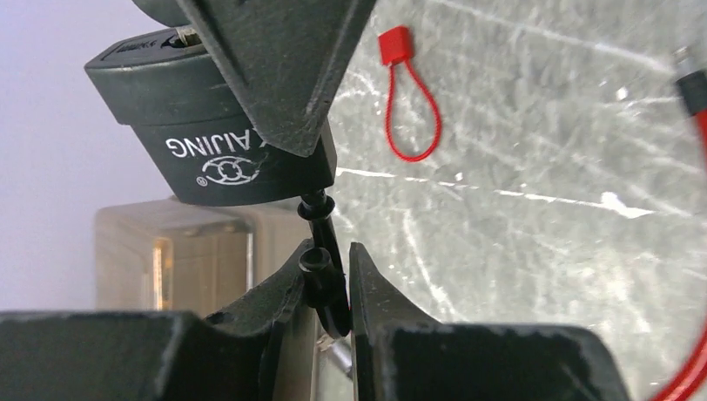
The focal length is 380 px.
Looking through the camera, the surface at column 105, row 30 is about 51.3 centimeters away.
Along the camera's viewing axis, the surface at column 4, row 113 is 45.1 centimeters out.
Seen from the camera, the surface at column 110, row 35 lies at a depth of 51.7 centimeters.
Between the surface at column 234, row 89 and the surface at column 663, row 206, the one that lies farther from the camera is the surface at column 663, row 206.
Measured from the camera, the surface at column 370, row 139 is 43.7 centimeters away.
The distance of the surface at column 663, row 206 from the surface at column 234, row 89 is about 30.9 centimeters.
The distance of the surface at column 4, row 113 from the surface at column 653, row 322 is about 69.4 centimeters.
